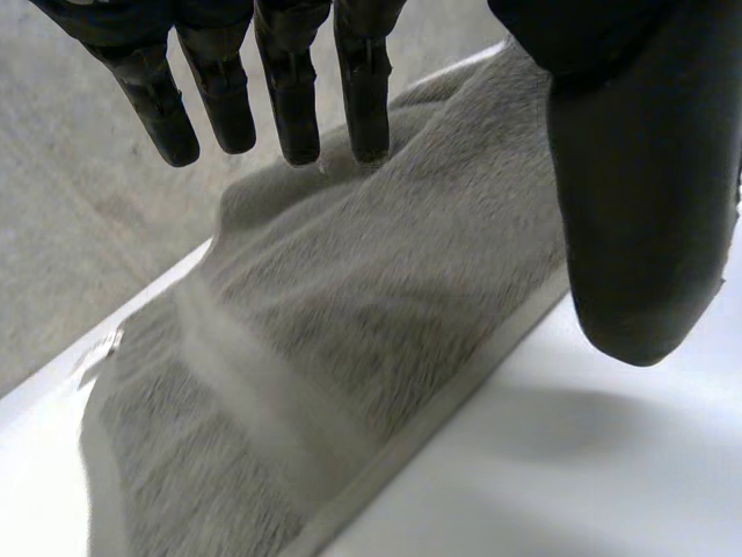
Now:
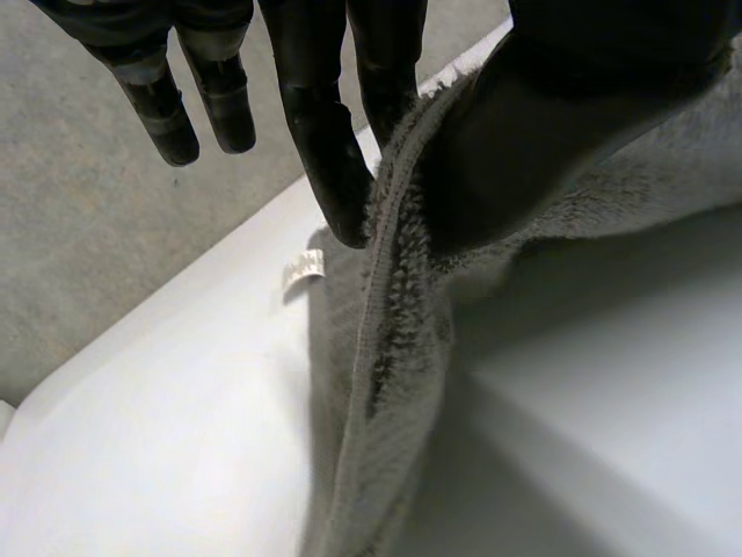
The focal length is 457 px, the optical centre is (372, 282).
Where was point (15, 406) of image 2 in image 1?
out of view
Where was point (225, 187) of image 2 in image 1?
[6, 333]
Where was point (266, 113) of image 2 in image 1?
[63, 243]
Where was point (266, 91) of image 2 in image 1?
[62, 219]
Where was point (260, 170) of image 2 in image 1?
[57, 308]
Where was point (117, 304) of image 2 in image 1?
out of view
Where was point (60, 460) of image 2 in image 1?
out of view
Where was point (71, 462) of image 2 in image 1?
out of view
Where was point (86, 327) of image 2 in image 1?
out of view
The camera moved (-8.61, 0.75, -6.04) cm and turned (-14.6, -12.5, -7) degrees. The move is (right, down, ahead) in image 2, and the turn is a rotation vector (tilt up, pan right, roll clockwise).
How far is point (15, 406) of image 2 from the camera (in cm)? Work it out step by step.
Same point in image 1: out of view, so can't triangulate
Depth ~ 61.3 cm
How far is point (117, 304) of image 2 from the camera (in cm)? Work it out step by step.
Same point in image 1: out of view, so can't triangulate
Depth ~ 63.7 cm
